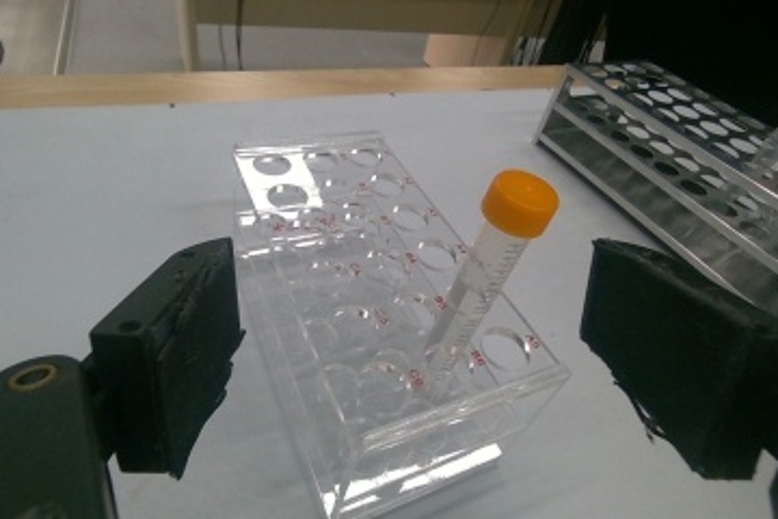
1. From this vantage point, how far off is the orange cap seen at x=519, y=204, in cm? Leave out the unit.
13.5
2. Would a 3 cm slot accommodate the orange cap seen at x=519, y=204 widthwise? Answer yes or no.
Yes
